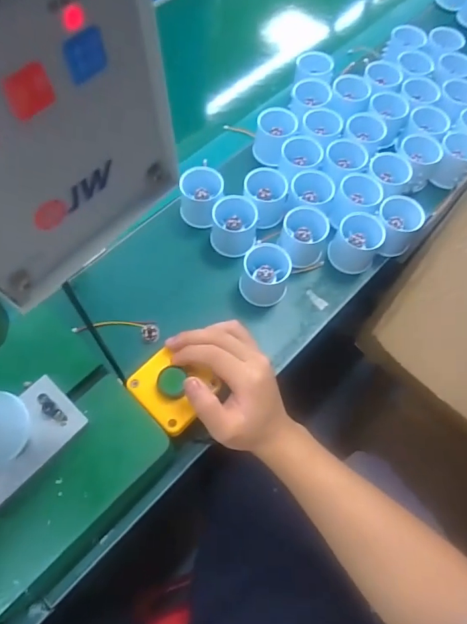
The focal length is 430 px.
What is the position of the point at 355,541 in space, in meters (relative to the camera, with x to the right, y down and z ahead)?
(0.108, 0.202, 0.383)

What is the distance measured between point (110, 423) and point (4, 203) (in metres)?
0.285

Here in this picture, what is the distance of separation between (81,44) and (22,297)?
0.086 m

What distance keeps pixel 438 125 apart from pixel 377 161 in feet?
0.377

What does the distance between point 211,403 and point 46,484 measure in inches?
5.78

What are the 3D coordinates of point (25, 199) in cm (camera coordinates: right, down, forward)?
(-6.4, -3.5, 13.2)

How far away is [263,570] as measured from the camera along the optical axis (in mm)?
515

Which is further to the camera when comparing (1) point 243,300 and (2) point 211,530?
(2) point 211,530

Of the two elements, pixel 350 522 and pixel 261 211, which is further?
pixel 261 211

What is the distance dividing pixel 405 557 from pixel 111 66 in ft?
1.330

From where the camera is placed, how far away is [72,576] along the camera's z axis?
384 mm

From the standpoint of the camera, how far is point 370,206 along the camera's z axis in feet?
1.711

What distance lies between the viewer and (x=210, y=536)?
0.556 meters

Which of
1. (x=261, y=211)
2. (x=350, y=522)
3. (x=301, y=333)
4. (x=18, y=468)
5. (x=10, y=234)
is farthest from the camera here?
(x=261, y=211)

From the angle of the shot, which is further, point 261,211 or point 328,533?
point 261,211

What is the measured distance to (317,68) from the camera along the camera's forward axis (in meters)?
0.625

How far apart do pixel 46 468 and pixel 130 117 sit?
30.7cm

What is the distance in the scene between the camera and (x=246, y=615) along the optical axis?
504 mm

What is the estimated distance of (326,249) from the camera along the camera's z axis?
0.533 meters

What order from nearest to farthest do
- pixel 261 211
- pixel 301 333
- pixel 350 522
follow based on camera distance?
pixel 350 522 → pixel 301 333 → pixel 261 211

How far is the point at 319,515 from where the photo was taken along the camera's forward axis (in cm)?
39.9

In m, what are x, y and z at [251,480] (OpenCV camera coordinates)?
(0.022, 0.214, 0.553)

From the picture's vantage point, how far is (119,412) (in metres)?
0.383
